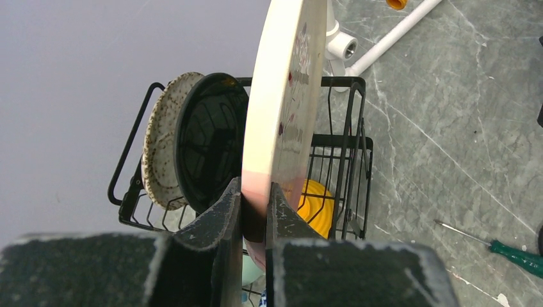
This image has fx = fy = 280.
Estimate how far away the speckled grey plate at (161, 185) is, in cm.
32.1
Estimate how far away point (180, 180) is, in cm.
25.2
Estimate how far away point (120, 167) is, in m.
0.328
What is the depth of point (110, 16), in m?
0.379
